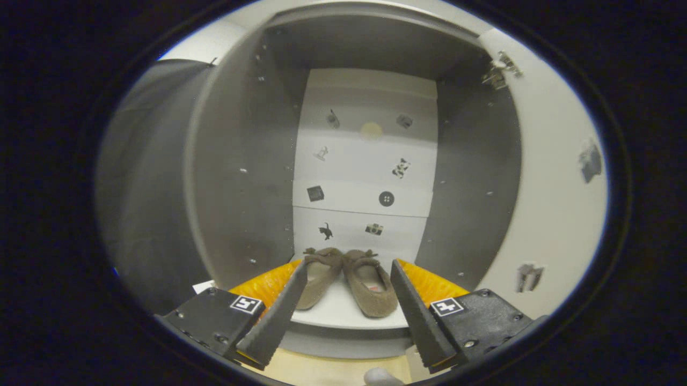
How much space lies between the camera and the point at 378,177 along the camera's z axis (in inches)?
16.11

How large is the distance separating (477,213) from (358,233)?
0.945 ft

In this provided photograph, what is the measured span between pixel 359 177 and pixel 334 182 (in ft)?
0.20

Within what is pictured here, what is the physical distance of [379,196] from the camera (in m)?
0.41

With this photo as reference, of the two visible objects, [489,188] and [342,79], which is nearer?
[489,188]

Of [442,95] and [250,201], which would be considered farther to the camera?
[442,95]

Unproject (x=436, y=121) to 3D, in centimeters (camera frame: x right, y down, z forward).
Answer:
(23.6, -22.7, 37.9)

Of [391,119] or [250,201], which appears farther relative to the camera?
[391,119]

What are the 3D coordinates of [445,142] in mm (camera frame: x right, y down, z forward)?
(234, -145, 350)

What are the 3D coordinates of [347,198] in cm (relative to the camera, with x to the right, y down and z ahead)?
(-0.3, 0.9, 41.9)

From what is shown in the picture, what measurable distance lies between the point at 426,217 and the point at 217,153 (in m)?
0.46

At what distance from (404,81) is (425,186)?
0.35 meters

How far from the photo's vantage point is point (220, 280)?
0.15m

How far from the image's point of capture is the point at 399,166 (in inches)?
15.89

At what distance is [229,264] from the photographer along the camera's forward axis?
179 mm

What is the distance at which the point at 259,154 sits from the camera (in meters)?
0.25

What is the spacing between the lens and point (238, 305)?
2.22 inches

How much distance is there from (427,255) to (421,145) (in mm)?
318

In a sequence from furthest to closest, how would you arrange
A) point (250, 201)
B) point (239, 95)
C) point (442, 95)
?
point (442, 95)
point (250, 201)
point (239, 95)

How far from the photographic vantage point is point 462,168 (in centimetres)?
28.3

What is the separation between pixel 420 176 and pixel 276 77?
0.41 meters

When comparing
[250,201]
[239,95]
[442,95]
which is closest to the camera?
[239,95]

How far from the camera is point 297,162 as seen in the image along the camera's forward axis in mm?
410
